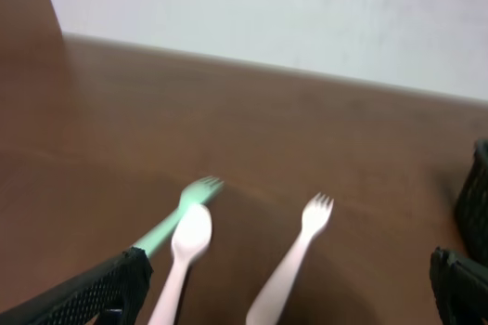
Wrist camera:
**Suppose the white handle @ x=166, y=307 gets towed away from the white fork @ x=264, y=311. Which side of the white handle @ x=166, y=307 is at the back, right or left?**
right

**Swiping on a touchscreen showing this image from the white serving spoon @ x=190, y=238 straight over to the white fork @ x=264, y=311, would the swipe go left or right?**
right

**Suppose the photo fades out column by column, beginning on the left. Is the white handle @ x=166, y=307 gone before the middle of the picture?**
yes

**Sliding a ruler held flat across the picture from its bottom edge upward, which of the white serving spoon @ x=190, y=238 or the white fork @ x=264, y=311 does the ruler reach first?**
the white fork

